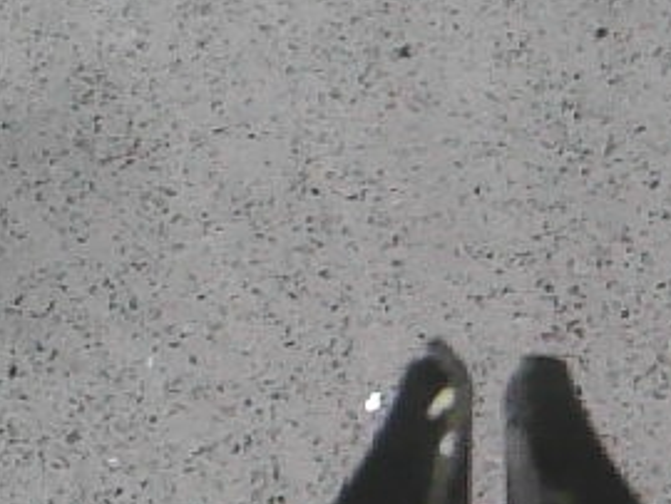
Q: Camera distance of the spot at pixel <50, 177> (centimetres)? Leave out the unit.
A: 36.4
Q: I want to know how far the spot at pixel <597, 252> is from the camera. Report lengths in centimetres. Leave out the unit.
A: 31.4
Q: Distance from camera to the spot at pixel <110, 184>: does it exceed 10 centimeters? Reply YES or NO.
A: YES.
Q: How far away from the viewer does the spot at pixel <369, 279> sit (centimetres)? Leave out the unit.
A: 32.4
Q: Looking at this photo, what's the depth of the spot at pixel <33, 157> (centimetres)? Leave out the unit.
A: 36.9
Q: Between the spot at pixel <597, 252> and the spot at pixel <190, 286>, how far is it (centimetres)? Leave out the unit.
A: 10.9
